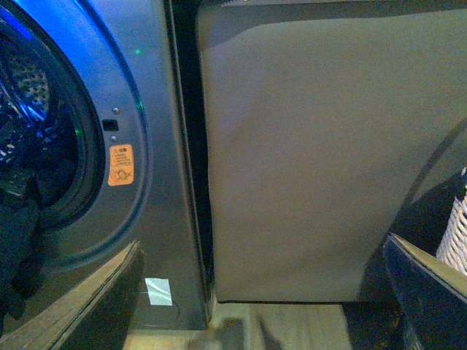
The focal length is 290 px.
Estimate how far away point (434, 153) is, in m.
0.380
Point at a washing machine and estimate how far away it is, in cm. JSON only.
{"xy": [93, 120], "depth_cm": 37.3}
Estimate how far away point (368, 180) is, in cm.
40.9
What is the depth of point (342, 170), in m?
0.405
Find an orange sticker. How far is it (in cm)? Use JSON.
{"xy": [122, 164], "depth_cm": 40.3}
